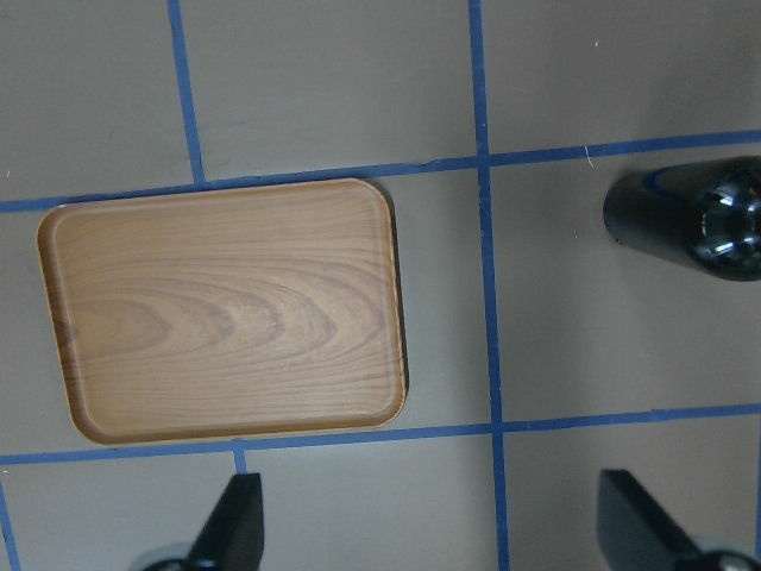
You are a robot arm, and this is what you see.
Query: Where would you grab the bottle near x=691, y=214, its right or left side, to pull it in toward the middle of the image?
Result: left
Query: The tray near x=220, y=314 would vanish from the frame earliest under a pan in which direction, left or right?
Result: right
